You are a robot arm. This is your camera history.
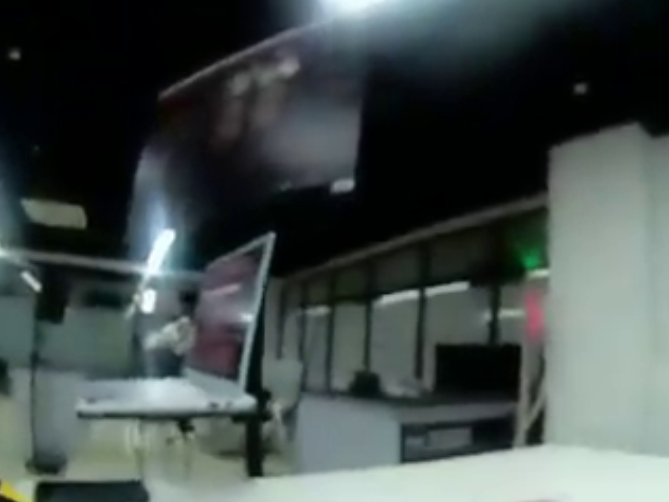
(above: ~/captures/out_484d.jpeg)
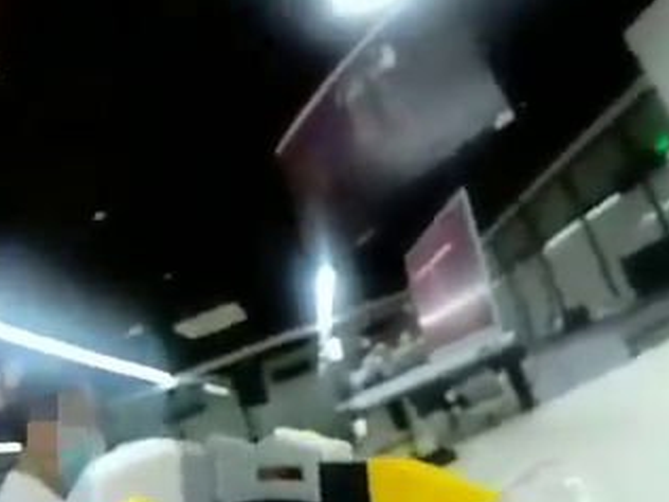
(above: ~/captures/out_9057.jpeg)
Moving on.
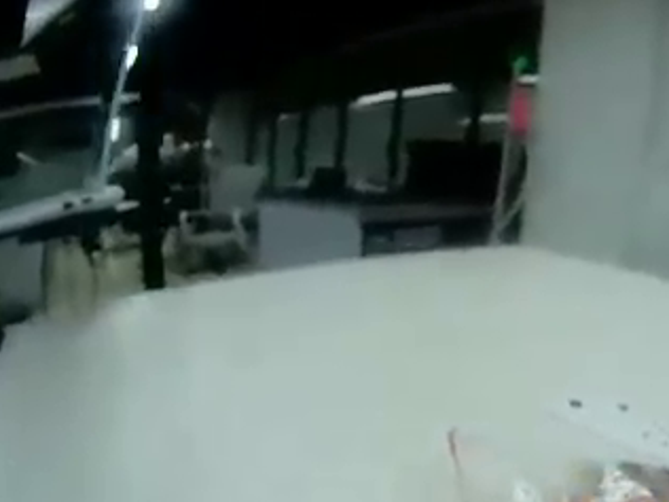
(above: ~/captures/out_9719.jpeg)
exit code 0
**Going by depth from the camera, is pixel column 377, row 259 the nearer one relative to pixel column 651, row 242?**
Yes.

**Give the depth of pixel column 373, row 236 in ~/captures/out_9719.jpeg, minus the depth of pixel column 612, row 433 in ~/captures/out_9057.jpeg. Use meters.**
1.81 m.

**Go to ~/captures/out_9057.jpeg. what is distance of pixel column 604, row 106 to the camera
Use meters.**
3.33 m.

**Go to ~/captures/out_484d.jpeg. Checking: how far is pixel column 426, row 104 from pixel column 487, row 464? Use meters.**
2.83 m.

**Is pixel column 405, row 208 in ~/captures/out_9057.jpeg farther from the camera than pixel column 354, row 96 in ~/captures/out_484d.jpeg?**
Yes.

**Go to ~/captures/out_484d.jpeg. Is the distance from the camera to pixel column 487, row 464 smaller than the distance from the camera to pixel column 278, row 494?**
No.

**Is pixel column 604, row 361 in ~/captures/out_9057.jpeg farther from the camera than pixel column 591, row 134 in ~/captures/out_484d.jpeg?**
No.

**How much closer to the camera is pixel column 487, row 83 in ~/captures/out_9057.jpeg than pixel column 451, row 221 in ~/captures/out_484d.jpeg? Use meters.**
3.53 m.

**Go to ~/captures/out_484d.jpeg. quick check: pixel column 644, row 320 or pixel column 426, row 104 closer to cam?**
Pixel column 644, row 320.

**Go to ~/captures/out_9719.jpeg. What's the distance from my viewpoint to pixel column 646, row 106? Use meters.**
1.88 m.

